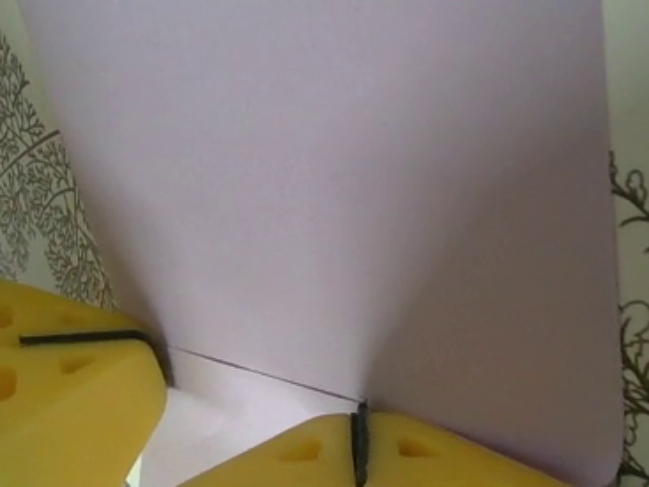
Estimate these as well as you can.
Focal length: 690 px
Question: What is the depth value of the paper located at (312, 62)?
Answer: 8.1 centimetres

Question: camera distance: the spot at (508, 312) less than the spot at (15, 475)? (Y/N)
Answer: Y

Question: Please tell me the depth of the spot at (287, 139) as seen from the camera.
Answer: 8.9 centimetres

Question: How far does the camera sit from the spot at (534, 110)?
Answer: 6.3 centimetres

